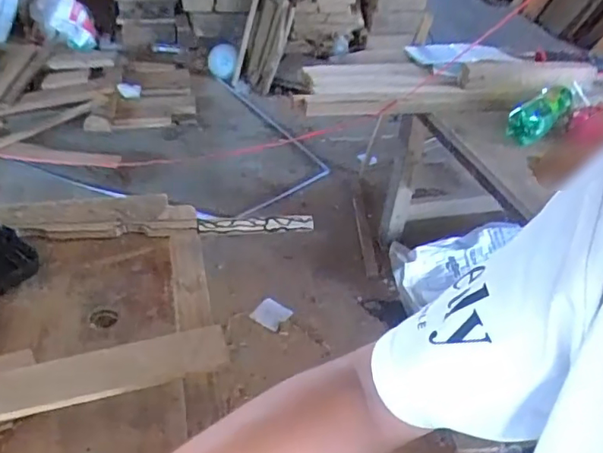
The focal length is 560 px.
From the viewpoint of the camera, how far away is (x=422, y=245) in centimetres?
176.3

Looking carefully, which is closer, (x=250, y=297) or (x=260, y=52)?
(x=250, y=297)

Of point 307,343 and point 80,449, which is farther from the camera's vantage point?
point 307,343

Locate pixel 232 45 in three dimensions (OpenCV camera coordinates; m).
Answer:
(-0.340, -0.895, 2.767)

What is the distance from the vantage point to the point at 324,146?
2.203 m

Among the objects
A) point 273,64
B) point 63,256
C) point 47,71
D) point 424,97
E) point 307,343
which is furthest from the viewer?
point 273,64

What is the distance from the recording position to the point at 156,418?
412mm

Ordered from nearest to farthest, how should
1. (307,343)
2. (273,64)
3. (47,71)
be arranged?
1. (307,343)
2. (47,71)
3. (273,64)

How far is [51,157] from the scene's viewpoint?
2037 millimetres

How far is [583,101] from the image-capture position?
1.439 metres

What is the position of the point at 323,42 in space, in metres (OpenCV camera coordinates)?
(0.109, -0.895, 2.731)

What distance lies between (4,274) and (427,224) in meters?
1.568

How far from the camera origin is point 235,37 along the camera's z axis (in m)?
2.757

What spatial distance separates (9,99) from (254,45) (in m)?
1.144

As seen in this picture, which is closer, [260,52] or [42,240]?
[42,240]

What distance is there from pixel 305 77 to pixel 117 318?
42.98 inches

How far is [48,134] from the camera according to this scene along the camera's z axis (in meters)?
2.221

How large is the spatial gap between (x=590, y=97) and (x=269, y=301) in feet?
3.442

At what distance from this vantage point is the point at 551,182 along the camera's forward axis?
4.003 ft

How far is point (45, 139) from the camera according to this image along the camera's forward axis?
2.167 m

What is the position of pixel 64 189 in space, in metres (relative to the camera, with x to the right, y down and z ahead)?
(-0.895, -0.139, 2.118)

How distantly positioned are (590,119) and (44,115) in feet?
6.472

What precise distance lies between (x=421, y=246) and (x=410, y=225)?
14.1cm
